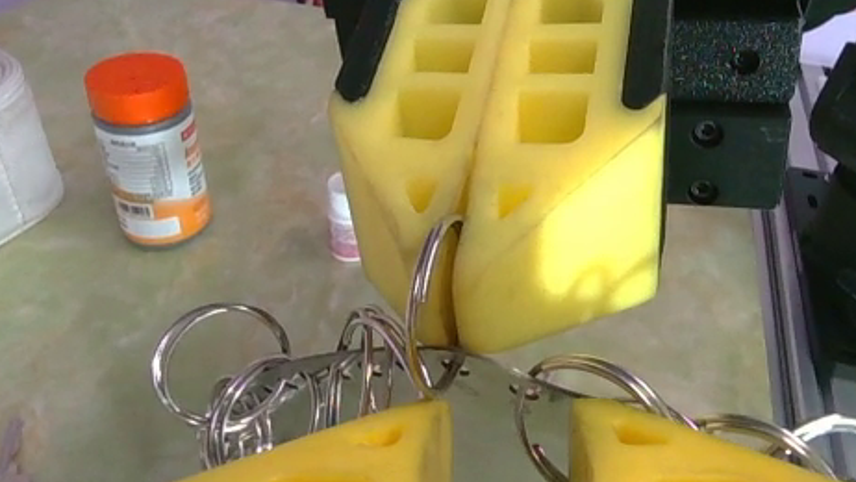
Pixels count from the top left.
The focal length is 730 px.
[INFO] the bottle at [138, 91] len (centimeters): 11.5
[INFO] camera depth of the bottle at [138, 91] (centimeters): 38.8
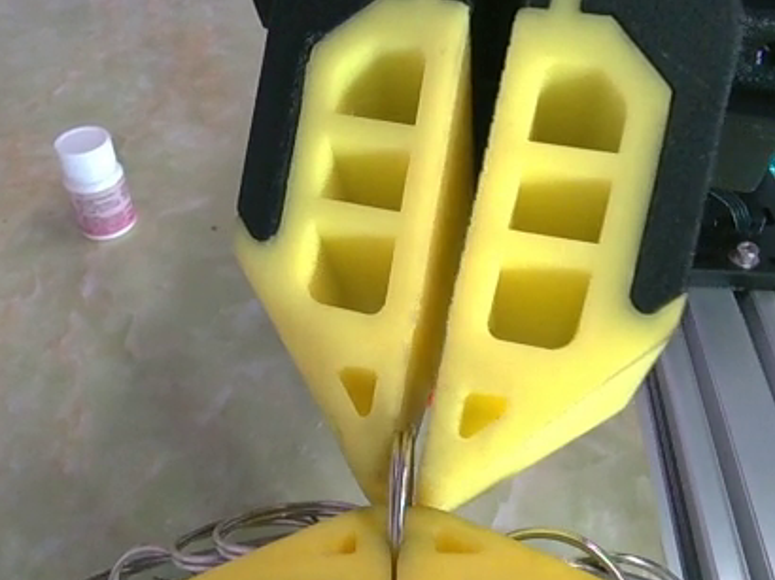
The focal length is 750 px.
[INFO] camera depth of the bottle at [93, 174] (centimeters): 35.1
